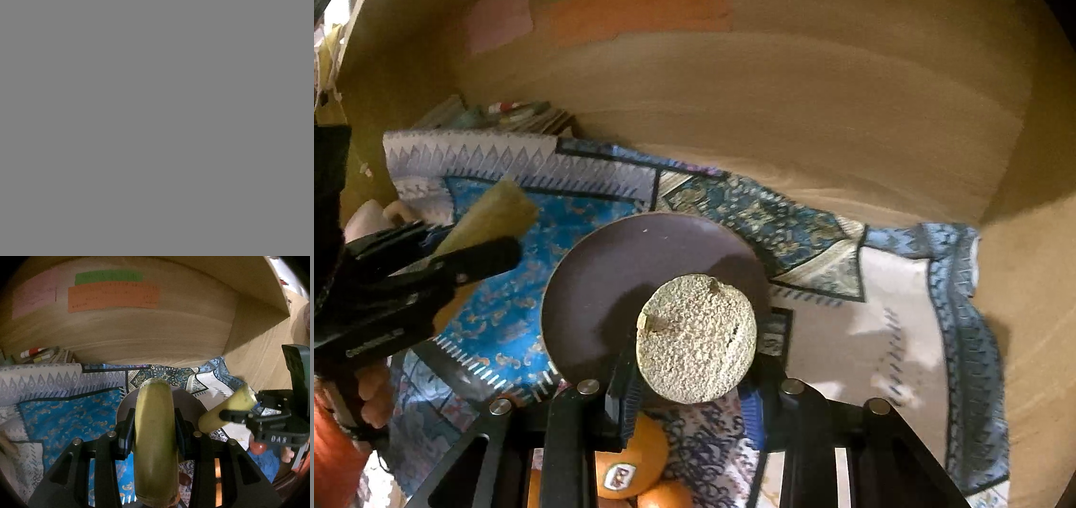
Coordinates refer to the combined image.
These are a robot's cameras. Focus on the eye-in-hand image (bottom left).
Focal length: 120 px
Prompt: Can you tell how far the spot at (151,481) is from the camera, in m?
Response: 0.060m

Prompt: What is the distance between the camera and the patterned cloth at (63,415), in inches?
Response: 6.8in

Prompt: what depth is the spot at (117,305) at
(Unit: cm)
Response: 21.0cm

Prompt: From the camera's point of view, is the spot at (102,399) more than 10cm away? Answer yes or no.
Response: yes

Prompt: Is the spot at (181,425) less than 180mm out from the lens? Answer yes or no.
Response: yes

